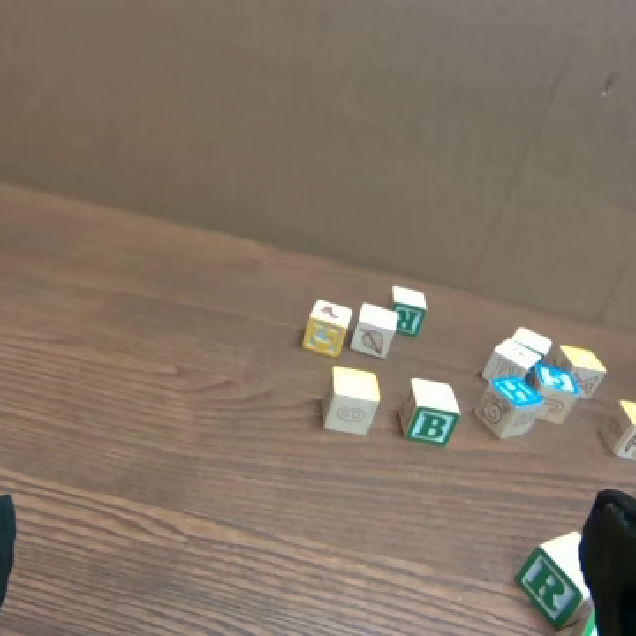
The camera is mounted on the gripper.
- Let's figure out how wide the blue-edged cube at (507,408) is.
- 1.7 inches, roughly.
